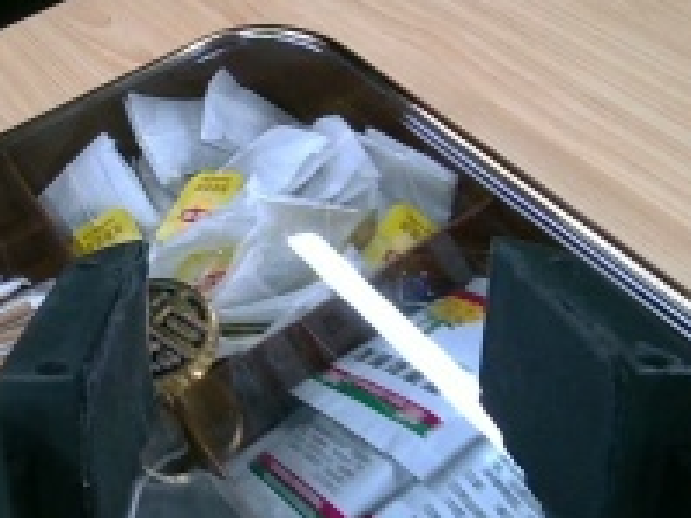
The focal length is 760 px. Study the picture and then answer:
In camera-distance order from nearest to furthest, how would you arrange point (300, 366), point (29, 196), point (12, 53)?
point (300, 366) → point (29, 196) → point (12, 53)

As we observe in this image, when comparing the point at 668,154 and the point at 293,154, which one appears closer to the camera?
the point at 293,154

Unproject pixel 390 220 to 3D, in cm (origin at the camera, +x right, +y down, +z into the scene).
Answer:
(1.5, -1.3, 26.6)

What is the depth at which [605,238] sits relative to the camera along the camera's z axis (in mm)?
226

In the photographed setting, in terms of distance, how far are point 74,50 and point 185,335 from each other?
276 mm

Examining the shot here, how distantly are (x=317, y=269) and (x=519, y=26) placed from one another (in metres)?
0.222

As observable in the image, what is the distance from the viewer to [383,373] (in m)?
0.224

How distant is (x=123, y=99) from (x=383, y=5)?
0.189 m

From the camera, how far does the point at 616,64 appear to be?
378 mm

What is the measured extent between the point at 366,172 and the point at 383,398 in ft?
0.272

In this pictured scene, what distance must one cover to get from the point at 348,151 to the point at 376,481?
0.117m

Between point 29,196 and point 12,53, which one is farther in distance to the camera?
point 12,53

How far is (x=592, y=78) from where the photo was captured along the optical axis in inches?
14.66

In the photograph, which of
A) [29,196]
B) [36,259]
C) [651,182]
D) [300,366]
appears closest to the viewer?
[300,366]

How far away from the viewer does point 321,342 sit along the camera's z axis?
0.232 m

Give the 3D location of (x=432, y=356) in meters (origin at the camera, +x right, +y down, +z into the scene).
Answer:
(0.024, 0.028, 0.225)

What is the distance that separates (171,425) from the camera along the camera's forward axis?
0.200 m

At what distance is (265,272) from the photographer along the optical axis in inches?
9.54

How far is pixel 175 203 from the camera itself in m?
0.268

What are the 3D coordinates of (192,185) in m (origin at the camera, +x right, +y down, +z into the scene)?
(-0.055, -0.026, 0.268)

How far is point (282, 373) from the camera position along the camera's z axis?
228mm

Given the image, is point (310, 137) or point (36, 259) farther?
point (36, 259)

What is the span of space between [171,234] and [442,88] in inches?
6.75
